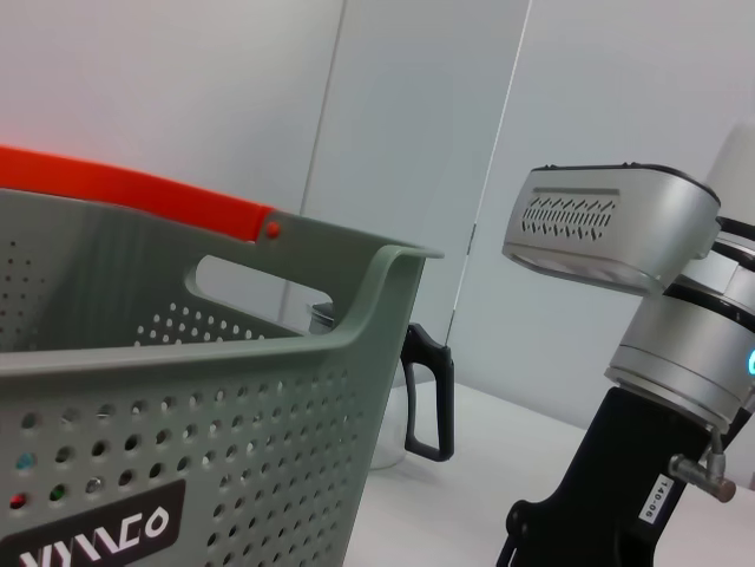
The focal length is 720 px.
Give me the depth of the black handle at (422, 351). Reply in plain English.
Estimated at 0.56 m.
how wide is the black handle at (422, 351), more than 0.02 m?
Yes.
